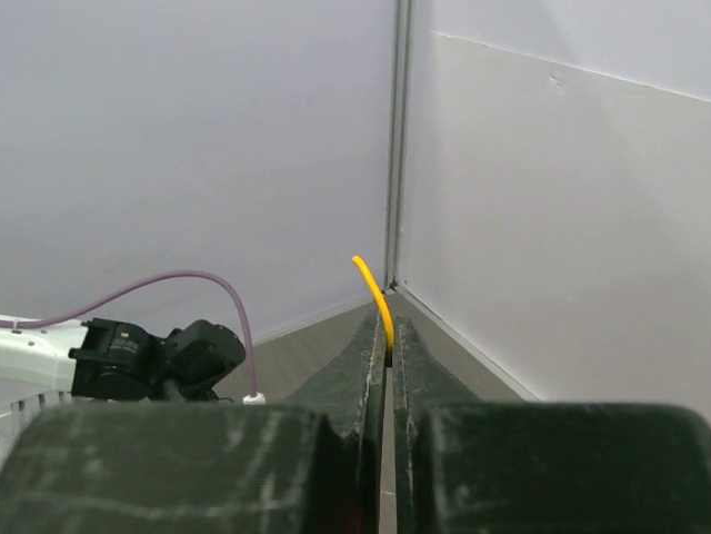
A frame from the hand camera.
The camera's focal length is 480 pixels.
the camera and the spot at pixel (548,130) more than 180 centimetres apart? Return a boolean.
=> false
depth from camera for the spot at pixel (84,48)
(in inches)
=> 28.2 inches
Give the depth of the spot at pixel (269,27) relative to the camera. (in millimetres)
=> 824 millimetres
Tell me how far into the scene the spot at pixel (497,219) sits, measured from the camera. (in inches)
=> 34.6 inches
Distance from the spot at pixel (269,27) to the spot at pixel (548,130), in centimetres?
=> 49.5 centimetres
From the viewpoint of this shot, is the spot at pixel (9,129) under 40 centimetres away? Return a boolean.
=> false
